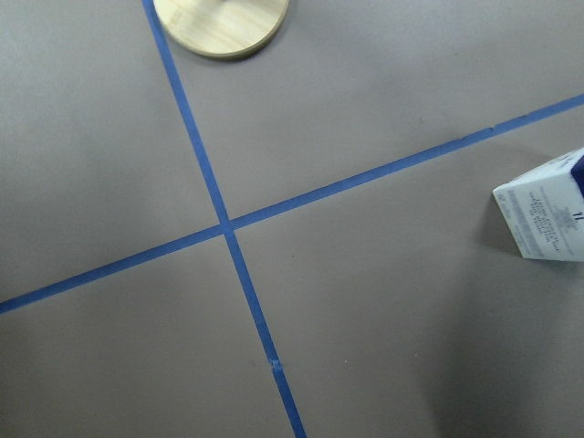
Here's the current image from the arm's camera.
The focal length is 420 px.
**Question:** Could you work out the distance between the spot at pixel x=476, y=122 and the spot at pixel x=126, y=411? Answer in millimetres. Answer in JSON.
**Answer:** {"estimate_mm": 423}

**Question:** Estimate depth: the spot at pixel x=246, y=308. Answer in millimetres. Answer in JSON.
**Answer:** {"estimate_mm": 394}

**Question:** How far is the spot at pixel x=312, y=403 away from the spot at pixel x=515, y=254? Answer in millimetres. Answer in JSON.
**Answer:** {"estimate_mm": 235}

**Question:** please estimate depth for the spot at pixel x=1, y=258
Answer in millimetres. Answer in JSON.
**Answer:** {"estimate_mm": 394}

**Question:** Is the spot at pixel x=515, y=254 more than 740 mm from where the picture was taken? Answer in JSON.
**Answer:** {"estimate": false}

